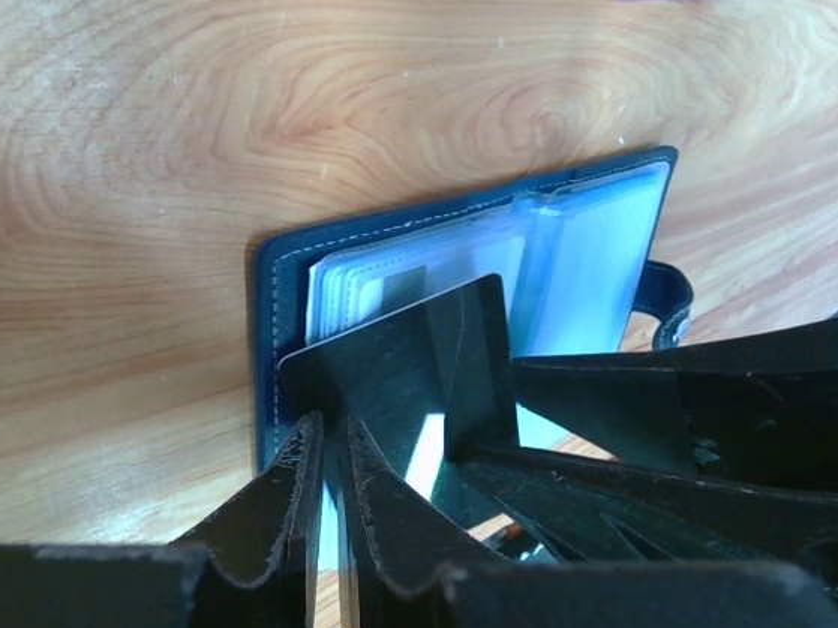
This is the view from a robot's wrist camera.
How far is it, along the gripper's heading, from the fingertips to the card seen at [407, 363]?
13 millimetres.
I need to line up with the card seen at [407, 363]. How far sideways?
Right 18 millimetres.
